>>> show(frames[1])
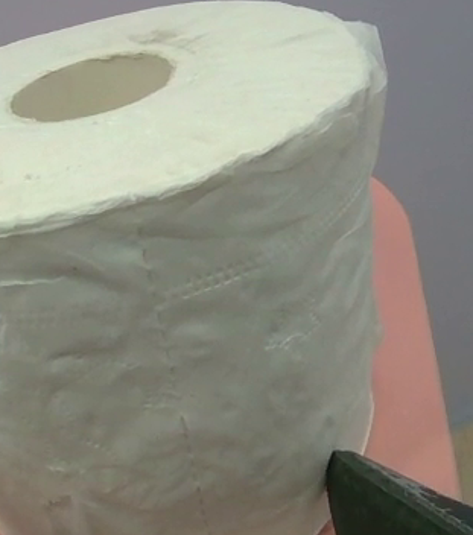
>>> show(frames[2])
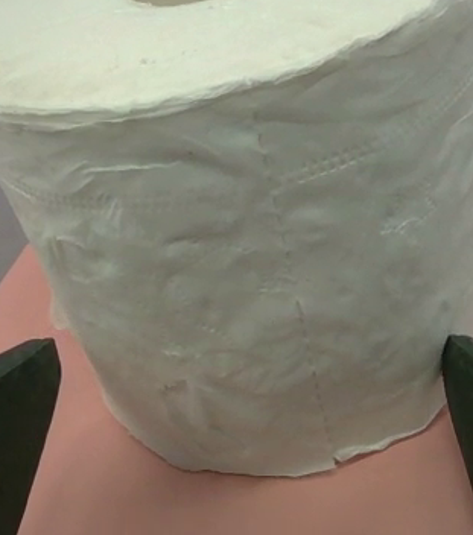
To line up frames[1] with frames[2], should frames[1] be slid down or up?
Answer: up
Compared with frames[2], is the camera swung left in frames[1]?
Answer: no
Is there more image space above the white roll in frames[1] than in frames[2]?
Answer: yes
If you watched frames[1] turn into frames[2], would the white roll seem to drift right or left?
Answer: right
